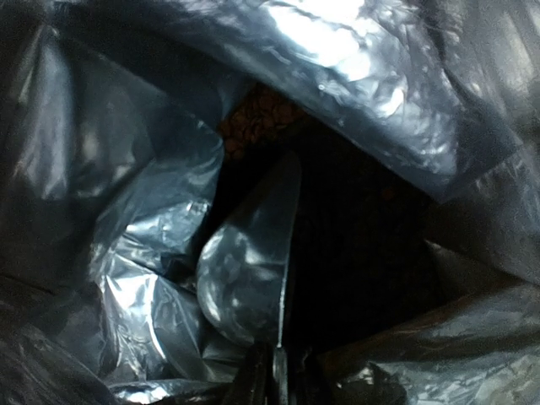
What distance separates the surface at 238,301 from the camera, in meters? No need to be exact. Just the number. 0.09
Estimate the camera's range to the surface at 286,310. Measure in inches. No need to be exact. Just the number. 3
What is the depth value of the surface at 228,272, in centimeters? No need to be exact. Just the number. 9
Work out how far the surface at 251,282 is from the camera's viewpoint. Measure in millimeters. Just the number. 91
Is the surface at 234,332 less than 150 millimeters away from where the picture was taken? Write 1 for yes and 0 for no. 1
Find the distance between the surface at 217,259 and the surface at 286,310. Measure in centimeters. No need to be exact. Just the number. 3
